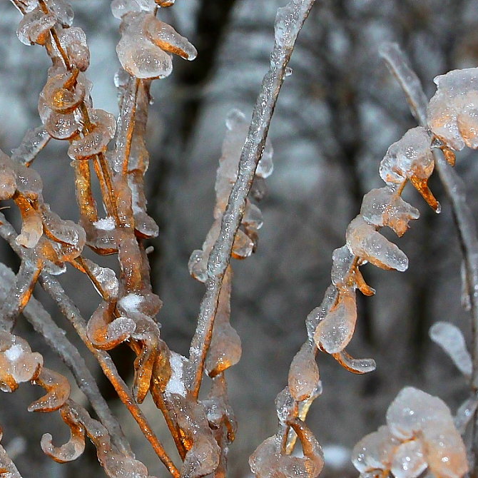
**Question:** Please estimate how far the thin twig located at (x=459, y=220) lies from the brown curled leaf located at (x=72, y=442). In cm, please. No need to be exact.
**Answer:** approx. 12 centimeters

